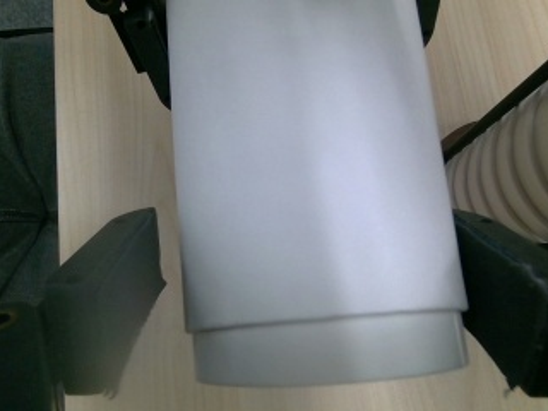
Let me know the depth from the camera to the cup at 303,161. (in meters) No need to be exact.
0.07
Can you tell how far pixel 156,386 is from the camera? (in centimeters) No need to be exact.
23
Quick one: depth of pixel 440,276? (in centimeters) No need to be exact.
7
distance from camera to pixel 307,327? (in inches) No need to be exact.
3
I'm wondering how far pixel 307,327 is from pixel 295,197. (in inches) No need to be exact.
1
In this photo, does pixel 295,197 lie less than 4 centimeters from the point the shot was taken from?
no
